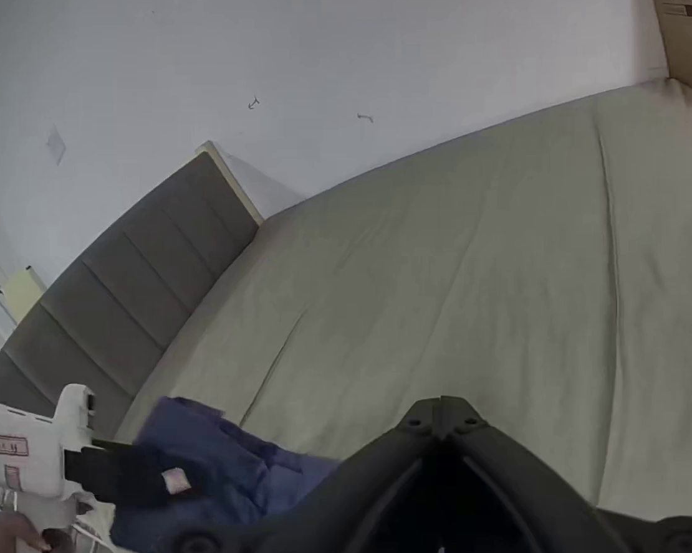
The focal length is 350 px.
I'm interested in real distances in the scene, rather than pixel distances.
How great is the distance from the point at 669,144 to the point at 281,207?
1266 mm

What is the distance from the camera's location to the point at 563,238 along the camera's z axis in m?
0.41

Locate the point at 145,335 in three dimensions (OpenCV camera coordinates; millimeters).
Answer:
(-574, 168, 914)

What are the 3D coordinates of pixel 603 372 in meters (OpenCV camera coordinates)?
(0.226, 0.093, 0.252)

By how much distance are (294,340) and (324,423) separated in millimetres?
201

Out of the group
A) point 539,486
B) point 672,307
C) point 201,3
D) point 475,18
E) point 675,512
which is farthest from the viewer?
point 201,3

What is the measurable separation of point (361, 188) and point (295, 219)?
256 mm

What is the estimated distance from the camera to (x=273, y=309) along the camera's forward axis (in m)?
0.72

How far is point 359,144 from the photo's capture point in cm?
110.3

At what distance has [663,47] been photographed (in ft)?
1.81

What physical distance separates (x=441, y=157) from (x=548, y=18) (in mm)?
502

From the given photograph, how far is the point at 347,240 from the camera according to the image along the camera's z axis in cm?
78.3

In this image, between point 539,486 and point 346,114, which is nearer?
point 539,486

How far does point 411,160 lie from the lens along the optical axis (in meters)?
0.99

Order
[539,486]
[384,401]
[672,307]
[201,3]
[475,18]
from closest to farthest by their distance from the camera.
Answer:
[539,486] → [672,307] → [384,401] → [475,18] → [201,3]

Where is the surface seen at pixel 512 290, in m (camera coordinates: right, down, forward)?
(0.201, 0.019, 0.398)

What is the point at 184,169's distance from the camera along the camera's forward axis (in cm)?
114.8

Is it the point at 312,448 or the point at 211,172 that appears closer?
the point at 312,448

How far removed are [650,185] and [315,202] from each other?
38.83 inches

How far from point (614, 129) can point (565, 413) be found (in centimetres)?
62.3

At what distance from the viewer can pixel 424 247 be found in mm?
586

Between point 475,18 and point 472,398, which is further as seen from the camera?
point 475,18

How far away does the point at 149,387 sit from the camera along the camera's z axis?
819mm
